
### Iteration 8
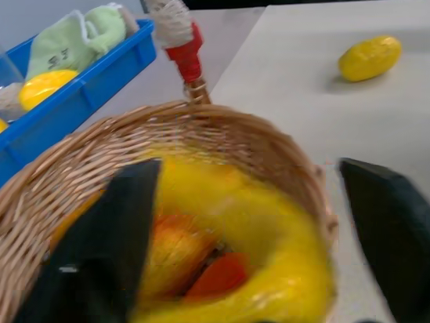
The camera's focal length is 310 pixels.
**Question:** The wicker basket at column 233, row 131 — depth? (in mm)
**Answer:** 219 mm

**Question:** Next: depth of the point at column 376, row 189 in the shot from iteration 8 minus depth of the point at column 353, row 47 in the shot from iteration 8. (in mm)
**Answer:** -281 mm


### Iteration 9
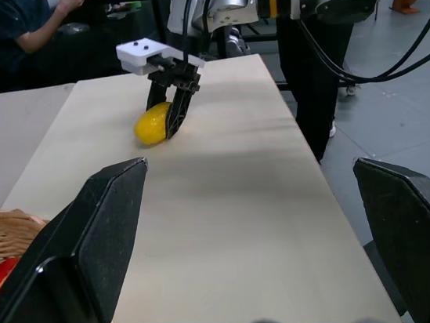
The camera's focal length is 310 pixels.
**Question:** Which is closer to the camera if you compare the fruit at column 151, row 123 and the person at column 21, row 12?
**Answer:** the fruit

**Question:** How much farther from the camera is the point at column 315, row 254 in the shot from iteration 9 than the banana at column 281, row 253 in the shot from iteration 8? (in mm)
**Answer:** 137 mm

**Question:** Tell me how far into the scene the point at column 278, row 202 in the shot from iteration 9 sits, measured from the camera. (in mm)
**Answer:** 334 mm

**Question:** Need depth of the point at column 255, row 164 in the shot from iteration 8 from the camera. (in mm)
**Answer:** 216 mm

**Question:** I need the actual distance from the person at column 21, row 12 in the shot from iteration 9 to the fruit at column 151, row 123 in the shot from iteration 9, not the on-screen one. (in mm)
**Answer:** 1291 mm

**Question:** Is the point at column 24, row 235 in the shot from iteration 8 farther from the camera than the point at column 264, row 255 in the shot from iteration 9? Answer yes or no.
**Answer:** no

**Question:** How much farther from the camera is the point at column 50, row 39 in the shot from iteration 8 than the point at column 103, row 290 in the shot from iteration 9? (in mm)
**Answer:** 445 mm

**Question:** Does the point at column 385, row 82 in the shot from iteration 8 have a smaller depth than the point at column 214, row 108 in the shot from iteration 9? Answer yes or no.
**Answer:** yes

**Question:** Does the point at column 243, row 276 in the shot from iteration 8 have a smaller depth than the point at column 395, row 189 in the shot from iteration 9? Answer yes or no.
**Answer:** no

